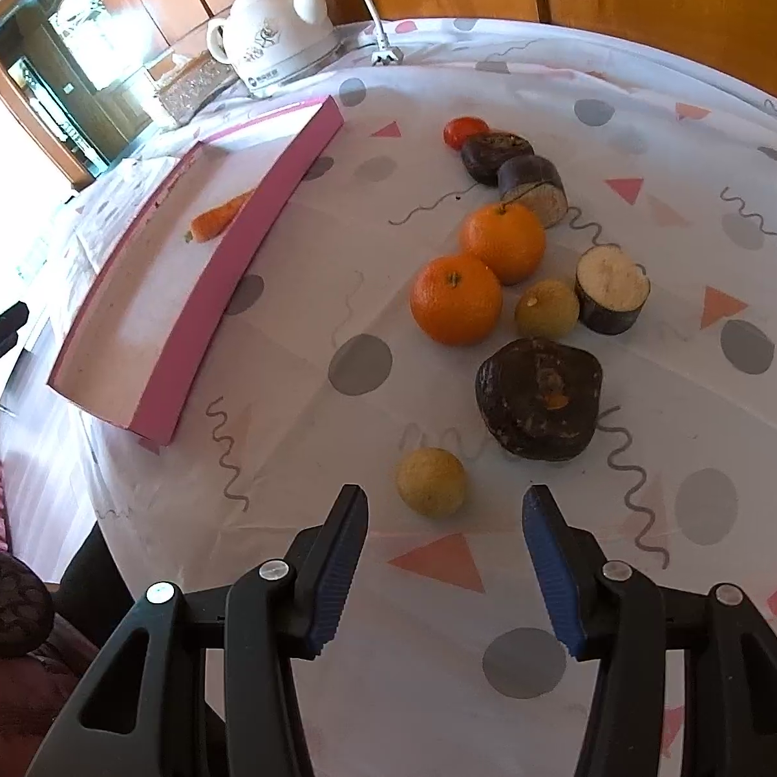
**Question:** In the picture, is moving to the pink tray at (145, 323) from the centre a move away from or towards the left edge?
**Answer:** Towards.

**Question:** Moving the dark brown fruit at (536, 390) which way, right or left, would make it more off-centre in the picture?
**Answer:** Right.

